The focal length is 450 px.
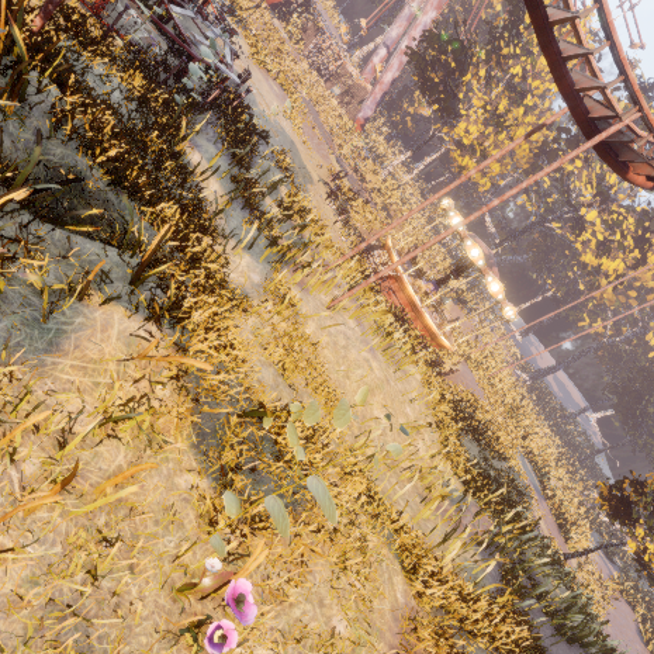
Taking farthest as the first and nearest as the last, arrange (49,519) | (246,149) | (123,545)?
(246,149) → (123,545) → (49,519)

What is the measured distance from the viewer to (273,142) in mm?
21356

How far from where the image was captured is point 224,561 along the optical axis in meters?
4.73

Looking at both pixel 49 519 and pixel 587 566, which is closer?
pixel 49 519

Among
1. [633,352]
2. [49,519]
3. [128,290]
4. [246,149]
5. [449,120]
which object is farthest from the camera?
[633,352]

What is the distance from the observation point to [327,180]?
27.3 metres

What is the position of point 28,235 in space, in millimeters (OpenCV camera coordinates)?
(-3591, -1085, 5205)

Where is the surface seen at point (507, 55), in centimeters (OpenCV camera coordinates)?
(1522, -2315, 4274)

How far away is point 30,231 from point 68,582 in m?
3.77

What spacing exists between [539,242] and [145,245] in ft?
243

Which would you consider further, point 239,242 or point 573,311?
point 573,311

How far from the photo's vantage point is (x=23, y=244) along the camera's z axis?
4848 millimetres

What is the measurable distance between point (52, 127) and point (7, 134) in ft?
1.85

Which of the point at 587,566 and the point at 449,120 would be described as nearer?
the point at 587,566

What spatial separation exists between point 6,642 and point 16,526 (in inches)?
33.3

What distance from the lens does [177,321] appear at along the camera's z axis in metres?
5.92

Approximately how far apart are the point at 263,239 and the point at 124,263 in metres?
8.09

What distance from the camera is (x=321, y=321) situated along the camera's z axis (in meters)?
13.6

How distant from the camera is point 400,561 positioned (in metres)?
7.98

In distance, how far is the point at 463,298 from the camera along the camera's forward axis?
4595 centimetres

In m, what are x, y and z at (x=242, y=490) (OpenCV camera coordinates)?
(-1.19, 2.29, 6.01)

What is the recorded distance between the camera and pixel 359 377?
14.0 m

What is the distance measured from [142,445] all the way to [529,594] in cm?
1195
